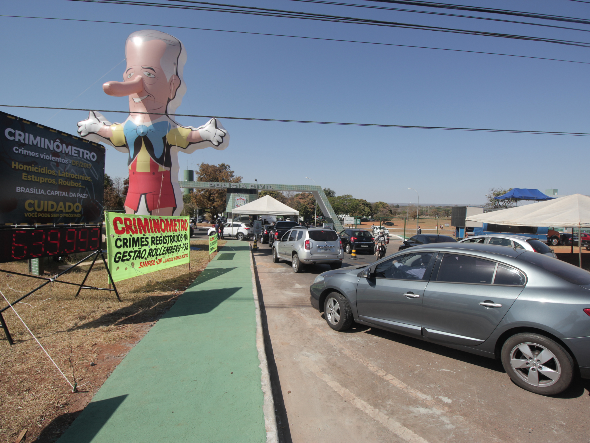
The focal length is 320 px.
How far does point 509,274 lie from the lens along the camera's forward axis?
3.67m

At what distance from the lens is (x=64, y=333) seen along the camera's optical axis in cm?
488

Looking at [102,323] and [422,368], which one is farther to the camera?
[102,323]

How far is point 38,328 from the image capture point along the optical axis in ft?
16.6

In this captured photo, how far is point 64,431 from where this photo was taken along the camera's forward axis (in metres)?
2.73

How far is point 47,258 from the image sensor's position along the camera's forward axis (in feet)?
39.2

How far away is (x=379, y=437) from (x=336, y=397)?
717 mm

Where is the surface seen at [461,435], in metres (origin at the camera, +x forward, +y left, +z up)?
(2.83, -1.50, -1.92)

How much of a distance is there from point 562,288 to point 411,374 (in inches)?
76.3

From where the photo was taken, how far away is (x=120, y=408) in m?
3.04

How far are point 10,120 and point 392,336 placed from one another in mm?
6659

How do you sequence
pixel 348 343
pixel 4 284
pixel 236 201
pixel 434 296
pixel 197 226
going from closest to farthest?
pixel 434 296, pixel 348 343, pixel 4 284, pixel 236 201, pixel 197 226

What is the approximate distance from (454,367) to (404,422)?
59.2 inches

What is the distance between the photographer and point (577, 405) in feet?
10.5

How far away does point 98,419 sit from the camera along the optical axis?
2880 millimetres

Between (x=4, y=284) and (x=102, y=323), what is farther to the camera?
(x=4, y=284)

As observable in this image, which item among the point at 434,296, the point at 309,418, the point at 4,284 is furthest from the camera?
the point at 4,284

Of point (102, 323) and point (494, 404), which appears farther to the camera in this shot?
point (102, 323)

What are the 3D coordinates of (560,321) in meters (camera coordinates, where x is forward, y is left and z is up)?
(3.17, -2.70, -1.02)

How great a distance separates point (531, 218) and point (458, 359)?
36.7 feet

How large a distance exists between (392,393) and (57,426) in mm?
3217

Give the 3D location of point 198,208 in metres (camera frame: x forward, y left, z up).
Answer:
(62.25, 18.55, 2.43)

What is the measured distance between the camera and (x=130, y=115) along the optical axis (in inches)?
483
